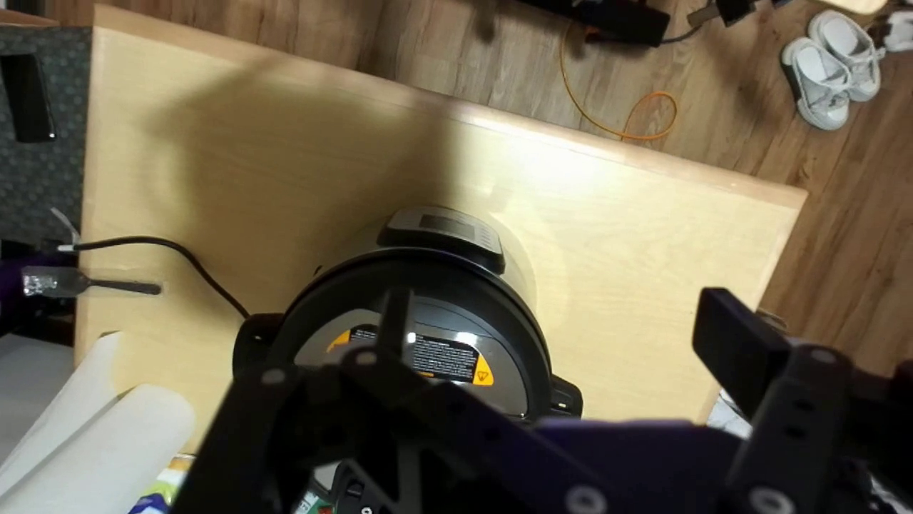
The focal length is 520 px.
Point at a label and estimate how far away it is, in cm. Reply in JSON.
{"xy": [448, 359], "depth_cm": 43.8}
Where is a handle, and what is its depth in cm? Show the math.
Position in the image: (144, 288)
Edges: (90, 280), (161, 290)
Span in pixels = sqrt((161 - 90)^2 + (290 - 280)^2) = 72 px
Real span: about 9.5 cm
Distance from the camera = focal length * real span / span in pixels = 520 * 9.5 / 72 = 68.6 cm
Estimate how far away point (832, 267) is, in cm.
151.8
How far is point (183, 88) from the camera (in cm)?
63.6
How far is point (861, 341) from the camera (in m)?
1.575
